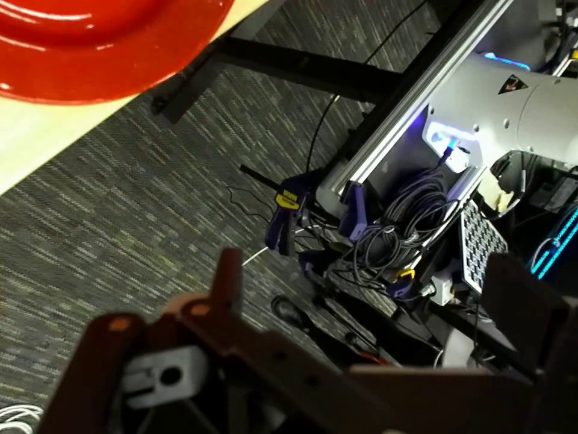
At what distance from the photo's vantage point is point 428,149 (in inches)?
30.26

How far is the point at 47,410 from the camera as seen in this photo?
0.259ft

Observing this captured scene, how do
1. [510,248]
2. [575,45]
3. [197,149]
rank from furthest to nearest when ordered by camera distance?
[197,149] > [510,248] > [575,45]

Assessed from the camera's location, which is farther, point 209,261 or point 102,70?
point 209,261

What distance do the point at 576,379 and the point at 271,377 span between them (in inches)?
2.29

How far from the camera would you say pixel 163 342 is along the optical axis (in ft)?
0.35

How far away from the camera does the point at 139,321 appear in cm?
10.7

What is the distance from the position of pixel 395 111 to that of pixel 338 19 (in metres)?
1.22

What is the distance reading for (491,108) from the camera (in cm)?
65.6

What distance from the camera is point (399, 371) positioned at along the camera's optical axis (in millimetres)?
96

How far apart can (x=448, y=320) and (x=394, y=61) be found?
1.45 metres

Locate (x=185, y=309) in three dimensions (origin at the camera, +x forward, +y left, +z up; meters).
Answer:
(0.113, 0.027, -0.024)

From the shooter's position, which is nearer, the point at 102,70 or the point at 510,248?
the point at 102,70

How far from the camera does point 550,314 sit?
0.12 m

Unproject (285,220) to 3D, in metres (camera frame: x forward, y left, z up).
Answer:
(0.745, 0.007, -0.007)

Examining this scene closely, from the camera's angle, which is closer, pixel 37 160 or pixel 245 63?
pixel 37 160

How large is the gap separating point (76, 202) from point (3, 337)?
1.623 ft

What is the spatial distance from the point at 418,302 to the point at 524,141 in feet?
1.53

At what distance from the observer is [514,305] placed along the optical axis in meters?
0.14

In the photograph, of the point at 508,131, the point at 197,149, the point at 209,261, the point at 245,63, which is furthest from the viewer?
the point at 209,261

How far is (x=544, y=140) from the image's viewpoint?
0.61 metres

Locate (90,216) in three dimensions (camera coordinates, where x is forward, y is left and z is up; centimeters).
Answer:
(139.5, 63.1, 0.1)

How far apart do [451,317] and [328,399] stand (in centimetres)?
99.7
